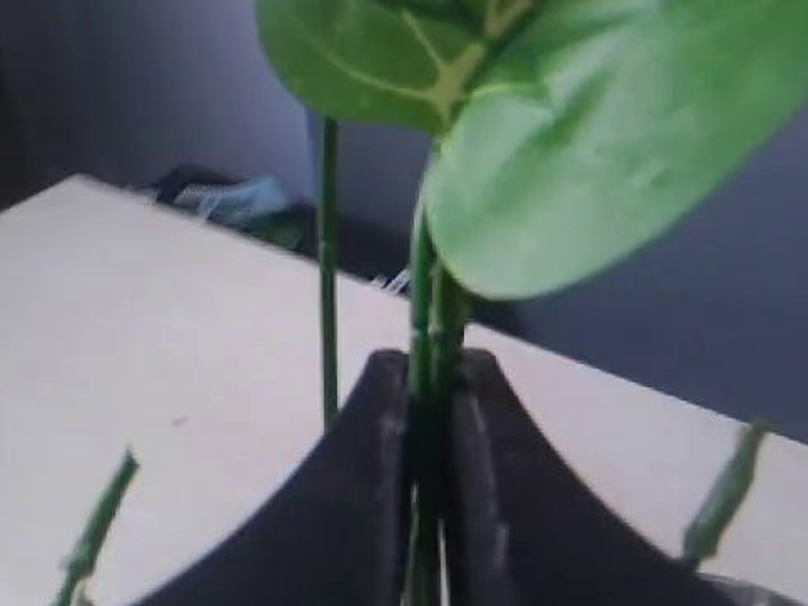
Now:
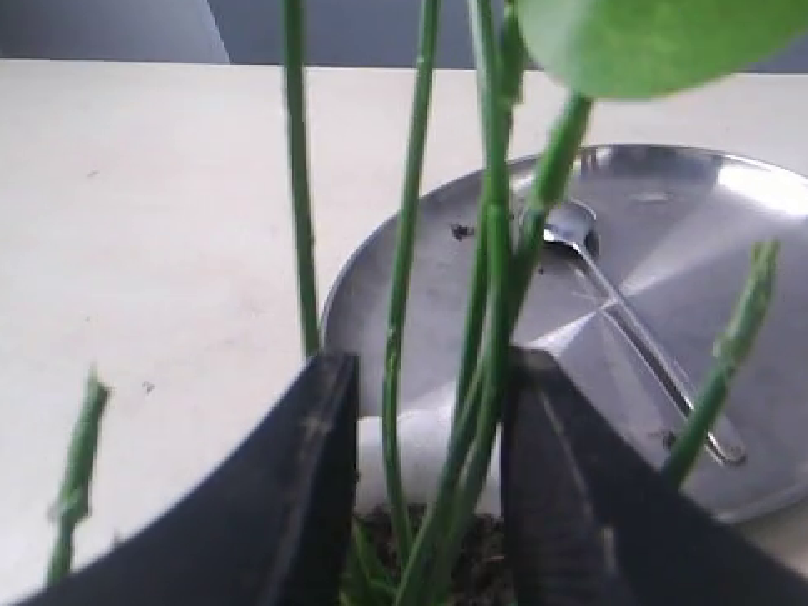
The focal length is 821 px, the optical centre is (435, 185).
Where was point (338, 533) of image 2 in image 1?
on the gripper
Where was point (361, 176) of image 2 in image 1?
hidden
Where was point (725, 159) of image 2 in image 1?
out of view
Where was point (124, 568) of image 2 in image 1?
on the gripper
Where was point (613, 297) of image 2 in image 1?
out of view
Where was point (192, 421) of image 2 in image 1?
out of view
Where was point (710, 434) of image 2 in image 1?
out of view
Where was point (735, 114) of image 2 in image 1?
out of view
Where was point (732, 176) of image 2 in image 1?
out of view
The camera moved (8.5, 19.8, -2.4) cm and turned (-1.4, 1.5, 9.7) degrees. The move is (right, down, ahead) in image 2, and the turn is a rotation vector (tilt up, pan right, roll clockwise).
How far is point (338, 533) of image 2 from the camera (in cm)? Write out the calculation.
In image 1: it moves with the camera, so can't triangulate
Estimated depth ~ 10.0 cm
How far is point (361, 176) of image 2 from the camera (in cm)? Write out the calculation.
In image 1: hidden, so can't triangulate
Estimated depth ~ 54.7 cm
